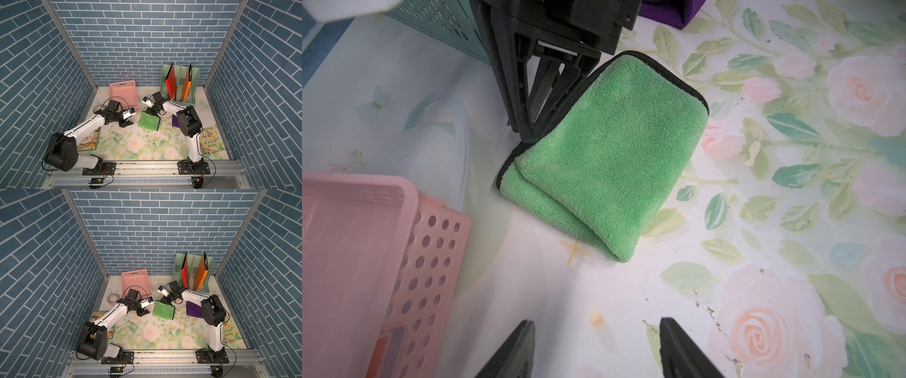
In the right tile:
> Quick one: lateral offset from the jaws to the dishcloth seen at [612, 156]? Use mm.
Just about 12 millimeters to the right.
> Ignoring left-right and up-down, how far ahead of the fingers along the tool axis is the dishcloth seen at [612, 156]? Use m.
Approx. 0.137 meters.
